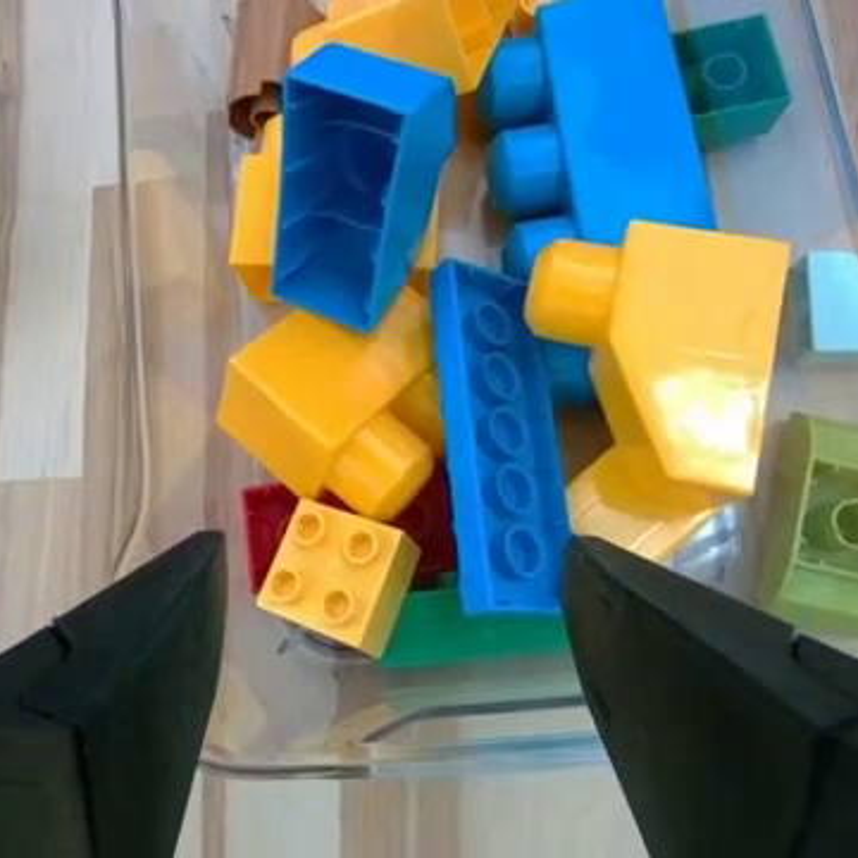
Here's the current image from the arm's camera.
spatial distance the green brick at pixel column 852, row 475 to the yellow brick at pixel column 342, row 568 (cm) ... 14.6
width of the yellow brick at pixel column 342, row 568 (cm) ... 3.5
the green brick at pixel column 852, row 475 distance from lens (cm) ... 21.5
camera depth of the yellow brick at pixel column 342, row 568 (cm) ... 20.1
